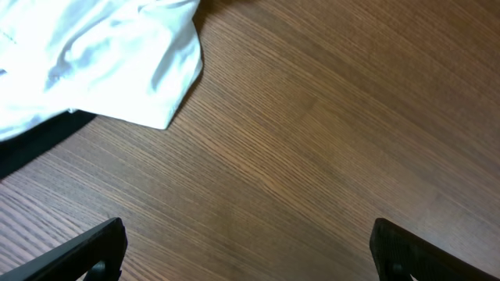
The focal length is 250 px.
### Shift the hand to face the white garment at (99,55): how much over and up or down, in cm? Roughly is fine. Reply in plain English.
The offset is 11 cm to the left and 5 cm up.

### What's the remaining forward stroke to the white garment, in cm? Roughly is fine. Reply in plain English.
13 cm more.

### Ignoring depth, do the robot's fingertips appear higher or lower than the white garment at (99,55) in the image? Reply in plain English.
In the image, the robot's fingertips appear lower than the white garment at (99,55).

